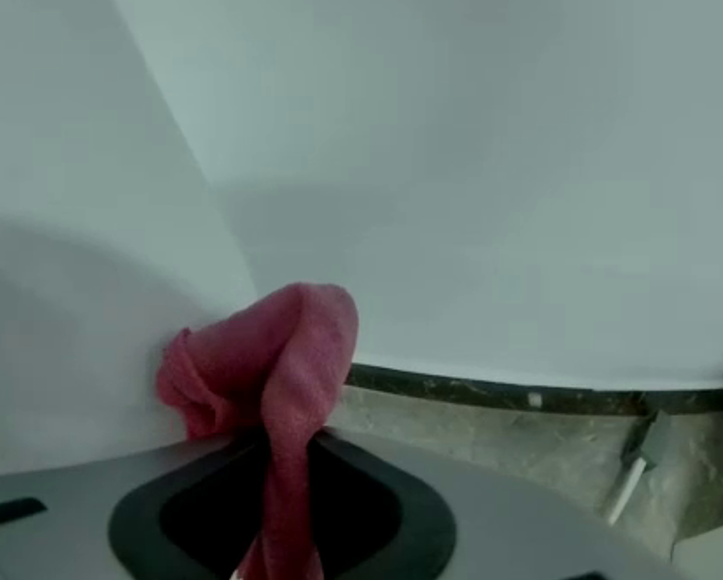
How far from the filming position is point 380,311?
0.366 metres

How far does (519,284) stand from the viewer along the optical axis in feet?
0.938

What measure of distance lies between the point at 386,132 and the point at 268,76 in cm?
11.6

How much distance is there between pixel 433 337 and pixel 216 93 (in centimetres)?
40.0

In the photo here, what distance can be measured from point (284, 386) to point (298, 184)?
0.223 meters

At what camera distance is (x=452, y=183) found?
0.757 ft

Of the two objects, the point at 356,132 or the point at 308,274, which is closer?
the point at 356,132

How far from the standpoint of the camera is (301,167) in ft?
0.802

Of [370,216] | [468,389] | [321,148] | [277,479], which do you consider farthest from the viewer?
[468,389]

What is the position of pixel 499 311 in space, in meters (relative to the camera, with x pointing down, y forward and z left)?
(0.024, 0.318, -0.167)

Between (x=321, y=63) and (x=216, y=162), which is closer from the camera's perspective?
(x=321, y=63)

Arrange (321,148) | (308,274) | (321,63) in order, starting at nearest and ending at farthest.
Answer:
(321,63)
(321,148)
(308,274)

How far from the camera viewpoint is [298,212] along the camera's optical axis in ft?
0.923

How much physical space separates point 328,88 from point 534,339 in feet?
1.198

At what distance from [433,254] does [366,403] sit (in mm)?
470

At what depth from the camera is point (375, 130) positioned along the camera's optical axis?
0.212 meters

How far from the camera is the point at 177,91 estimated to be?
0.197 m

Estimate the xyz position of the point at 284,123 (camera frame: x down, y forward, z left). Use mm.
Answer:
(-157, 218, 65)

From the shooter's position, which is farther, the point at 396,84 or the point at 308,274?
the point at 308,274

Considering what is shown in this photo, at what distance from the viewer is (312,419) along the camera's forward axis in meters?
0.093

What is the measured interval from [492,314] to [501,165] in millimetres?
177

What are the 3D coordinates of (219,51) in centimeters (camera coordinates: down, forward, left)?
(-22.5, 17.2, 11.5)

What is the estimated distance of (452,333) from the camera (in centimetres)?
37.0
